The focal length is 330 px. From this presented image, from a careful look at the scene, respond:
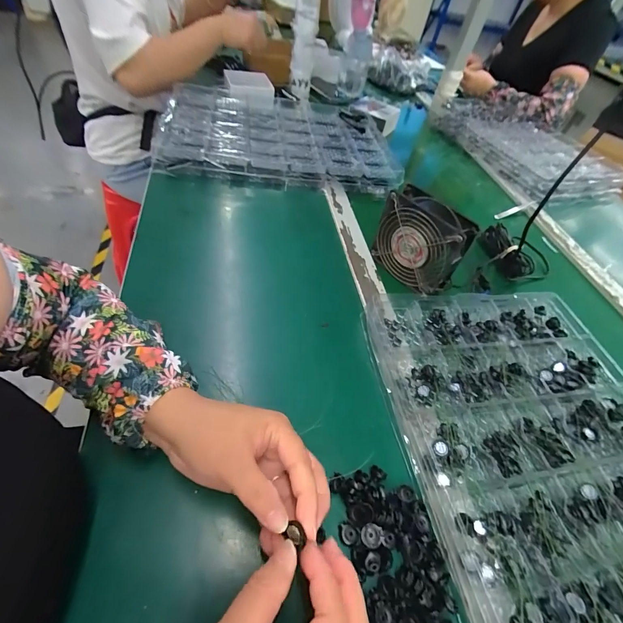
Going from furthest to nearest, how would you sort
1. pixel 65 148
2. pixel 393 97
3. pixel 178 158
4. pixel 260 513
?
1. pixel 65 148
2. pixel 393 97
3. pixel 178 158
4. pixel 260 513

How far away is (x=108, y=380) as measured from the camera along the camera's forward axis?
249 millimetres

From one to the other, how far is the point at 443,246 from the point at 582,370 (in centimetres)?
22.9

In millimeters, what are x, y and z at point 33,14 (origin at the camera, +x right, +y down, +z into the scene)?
(-696, -742, 812)

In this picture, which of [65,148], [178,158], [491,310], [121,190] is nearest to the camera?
[491,310]

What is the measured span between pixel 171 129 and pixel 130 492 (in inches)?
22.86

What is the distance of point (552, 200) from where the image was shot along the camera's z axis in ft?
2.437

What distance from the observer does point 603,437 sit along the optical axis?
14.07 inches

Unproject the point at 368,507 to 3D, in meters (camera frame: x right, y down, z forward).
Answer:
(0.049, 0.166, 0.275)

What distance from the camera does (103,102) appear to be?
84.3 centimetres

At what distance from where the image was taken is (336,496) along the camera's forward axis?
0.934 ft

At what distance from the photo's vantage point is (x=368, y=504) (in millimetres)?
276

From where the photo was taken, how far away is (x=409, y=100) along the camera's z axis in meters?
1.135

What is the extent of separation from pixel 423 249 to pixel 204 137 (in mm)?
453

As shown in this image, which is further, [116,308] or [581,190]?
[581,190]

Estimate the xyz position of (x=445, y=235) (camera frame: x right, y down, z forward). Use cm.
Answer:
(17.1, -9.7, 41.4)

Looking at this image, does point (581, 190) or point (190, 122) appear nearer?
point (190, 122)

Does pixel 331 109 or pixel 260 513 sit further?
pixel 331 109

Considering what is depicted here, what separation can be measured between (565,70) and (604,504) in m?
1.362

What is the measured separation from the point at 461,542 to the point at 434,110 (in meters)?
1.126

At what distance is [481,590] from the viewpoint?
9.98 inches

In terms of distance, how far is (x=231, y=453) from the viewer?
0.698ft

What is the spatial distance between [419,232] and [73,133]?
3.517 ft
